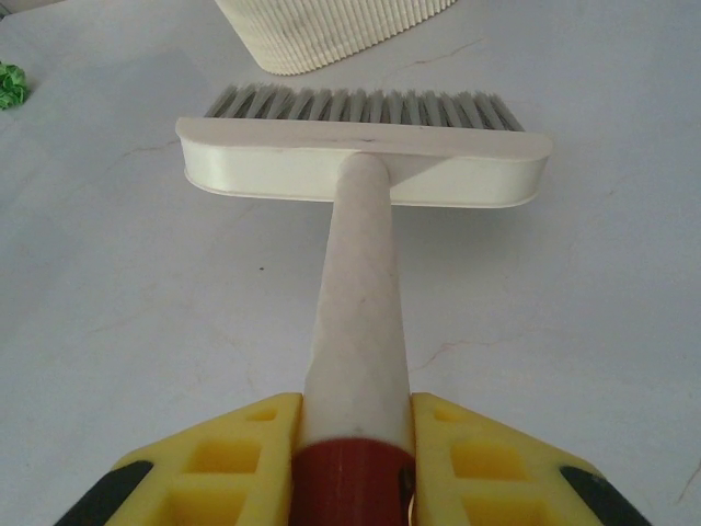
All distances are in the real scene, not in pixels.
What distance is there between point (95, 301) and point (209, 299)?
0.10 meters

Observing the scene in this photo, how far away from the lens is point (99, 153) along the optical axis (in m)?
0.39

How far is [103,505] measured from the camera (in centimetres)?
5.8

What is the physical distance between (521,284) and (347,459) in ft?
0.54

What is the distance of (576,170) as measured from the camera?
232 mm

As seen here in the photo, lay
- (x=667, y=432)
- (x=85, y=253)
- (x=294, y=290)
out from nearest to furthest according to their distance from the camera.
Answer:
(x=667, y=432), (x=294, y=290), (x=85, y=253)

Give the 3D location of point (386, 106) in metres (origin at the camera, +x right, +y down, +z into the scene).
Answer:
(0.018, -0.075, 0.207)

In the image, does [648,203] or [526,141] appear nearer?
[526,141]

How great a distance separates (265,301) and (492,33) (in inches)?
9.55

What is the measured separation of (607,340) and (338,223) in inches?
5.46

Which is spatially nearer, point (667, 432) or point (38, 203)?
point (667, 432)

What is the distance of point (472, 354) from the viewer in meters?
0.20

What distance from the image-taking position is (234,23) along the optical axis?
1.059ft

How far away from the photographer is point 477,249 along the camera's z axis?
22.9 cm

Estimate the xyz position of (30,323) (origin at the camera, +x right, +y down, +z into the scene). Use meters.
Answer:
(-0.233, 0.044, 0.311)

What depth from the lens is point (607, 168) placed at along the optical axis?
227mm

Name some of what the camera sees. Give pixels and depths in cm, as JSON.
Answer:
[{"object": "brush", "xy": [362, 175], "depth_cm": 15.1}, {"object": "table", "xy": [131, 329], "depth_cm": 27.8}]

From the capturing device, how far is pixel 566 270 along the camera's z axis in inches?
8.23
